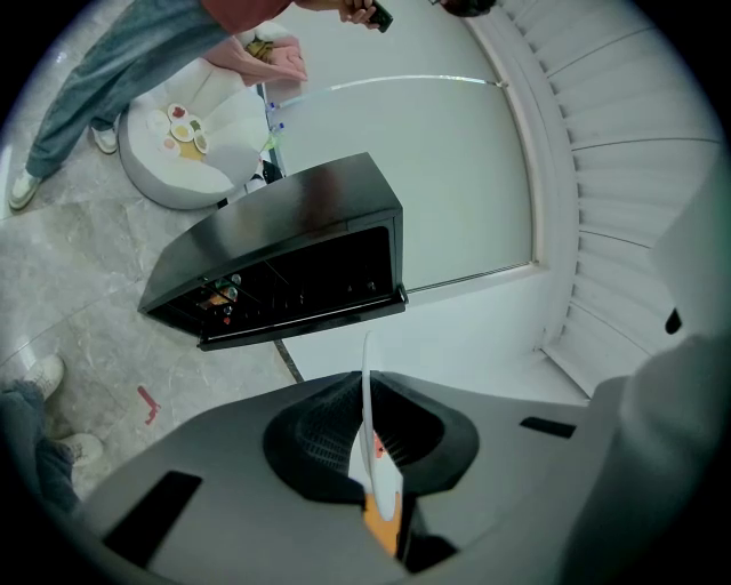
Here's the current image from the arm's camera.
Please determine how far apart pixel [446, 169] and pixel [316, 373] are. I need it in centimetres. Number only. 194.8
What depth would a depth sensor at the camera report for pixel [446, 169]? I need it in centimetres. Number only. 104.5
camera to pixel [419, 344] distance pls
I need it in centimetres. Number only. 132.0
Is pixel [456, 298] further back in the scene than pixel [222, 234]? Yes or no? yes
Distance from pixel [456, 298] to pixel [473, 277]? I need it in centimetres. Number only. 35.7
